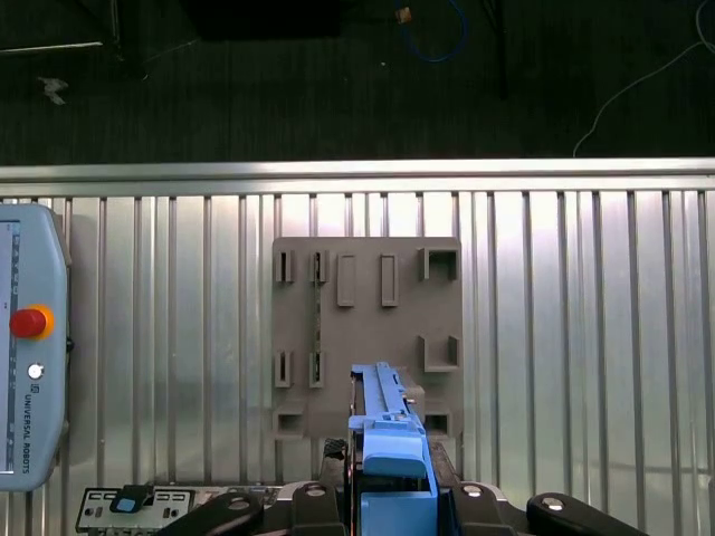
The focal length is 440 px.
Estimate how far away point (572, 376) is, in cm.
48.9
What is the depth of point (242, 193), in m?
0.493
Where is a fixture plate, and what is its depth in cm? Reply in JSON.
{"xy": [336, 336], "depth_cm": 47.7}
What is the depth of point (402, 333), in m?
0.478
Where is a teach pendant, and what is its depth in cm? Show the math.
Location: (28, 347)
Edges: (34, 204), (34, 489)
Apparent size = 489 - 204 = 285 px
Real size ≈ 29.0 cm
Depth = focal length · real size / apparent size = 440 · 29.0 / 285 = 44.8 cm
